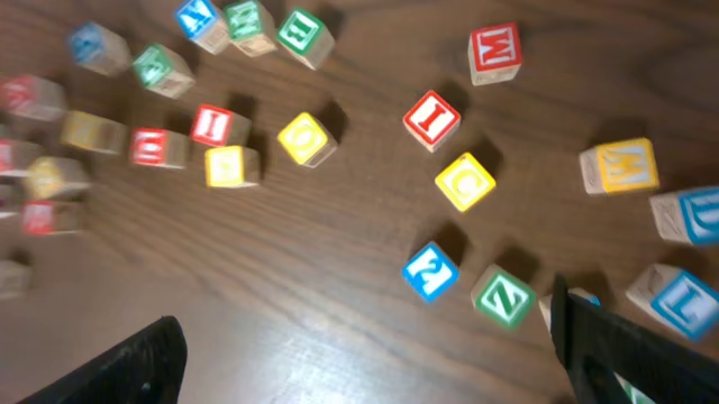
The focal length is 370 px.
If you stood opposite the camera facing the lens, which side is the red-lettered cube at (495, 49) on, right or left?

left

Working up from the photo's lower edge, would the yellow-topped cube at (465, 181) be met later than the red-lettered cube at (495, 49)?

no

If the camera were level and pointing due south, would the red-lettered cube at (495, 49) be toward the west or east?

west

